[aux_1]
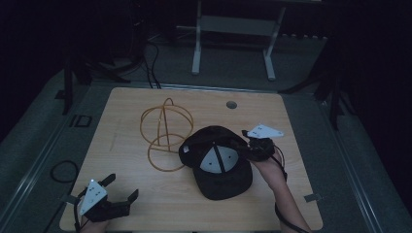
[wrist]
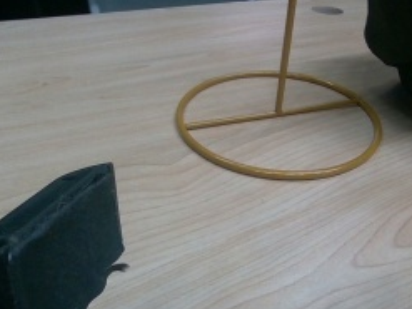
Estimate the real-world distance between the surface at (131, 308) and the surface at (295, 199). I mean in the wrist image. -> It's about 106 millimeters.
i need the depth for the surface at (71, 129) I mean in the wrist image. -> 275 millimeters.
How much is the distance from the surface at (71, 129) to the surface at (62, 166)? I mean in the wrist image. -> Around 45 millimeters.
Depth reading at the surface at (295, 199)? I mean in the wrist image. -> It's 207 millimeters away.
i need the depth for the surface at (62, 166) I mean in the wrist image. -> It's about 239 millimeters away.
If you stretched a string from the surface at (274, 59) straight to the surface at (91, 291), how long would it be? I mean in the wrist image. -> Straight line: 349 millimeters.
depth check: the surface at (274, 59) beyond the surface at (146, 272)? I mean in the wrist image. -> yes
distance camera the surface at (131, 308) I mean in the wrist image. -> 155 millimeters, roughly.
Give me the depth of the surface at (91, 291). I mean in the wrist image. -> About 81 millimeters from the camera.
